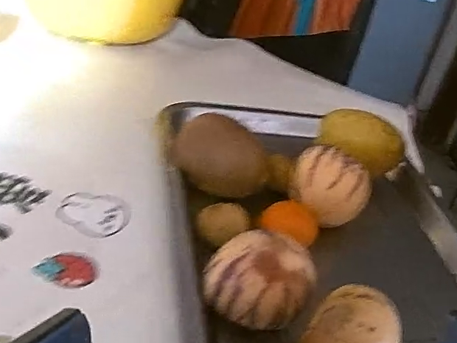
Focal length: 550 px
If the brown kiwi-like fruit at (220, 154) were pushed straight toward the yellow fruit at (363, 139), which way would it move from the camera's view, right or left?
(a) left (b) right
b
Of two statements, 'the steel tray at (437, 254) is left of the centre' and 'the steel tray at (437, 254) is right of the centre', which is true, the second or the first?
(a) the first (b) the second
b
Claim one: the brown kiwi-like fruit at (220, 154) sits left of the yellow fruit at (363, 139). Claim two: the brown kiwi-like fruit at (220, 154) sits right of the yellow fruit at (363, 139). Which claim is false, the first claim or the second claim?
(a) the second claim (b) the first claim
a
